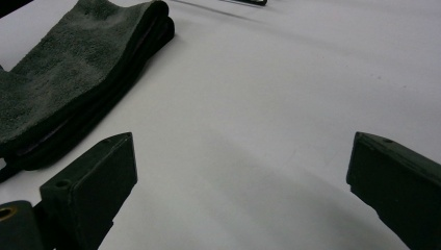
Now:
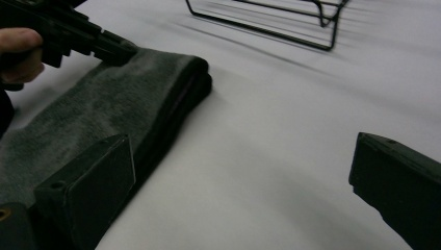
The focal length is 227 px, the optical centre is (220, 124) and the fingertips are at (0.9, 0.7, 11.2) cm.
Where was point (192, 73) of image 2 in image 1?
[155, 14]
